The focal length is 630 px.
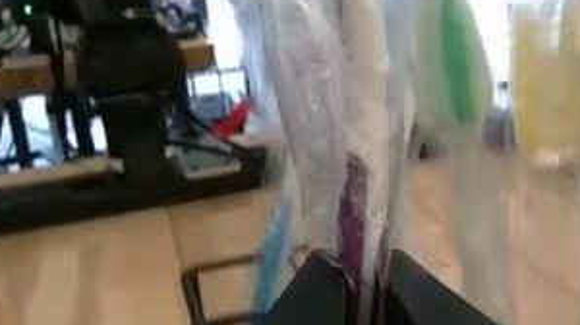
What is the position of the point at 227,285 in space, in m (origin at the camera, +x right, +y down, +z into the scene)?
(-0.041, 0.080, 0.412)

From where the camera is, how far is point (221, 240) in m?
0.473

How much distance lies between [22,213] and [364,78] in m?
0.480

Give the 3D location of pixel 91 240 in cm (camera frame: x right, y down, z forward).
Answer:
(-15.4, 6.1, 49.3)

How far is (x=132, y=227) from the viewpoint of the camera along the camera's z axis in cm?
51.0

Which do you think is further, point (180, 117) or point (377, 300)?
point (180, 117)

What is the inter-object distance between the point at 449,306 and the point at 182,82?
0.476m

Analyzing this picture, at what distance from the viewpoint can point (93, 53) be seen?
496mm

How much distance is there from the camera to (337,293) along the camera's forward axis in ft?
0.282

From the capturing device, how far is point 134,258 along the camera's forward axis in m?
0.462

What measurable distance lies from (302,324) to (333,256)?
23 mm

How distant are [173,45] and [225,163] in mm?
116

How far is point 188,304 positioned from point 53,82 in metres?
1.188

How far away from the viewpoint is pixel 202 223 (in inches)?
19.91

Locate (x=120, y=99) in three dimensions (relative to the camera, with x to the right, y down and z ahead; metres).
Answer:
(-0.138, -0.051, 0.520)

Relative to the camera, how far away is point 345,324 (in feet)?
0.253

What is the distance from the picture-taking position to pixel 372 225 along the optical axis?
9.6 centimetres

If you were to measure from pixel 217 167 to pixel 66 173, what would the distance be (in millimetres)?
155

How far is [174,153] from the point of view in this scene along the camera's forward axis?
1.887 ft
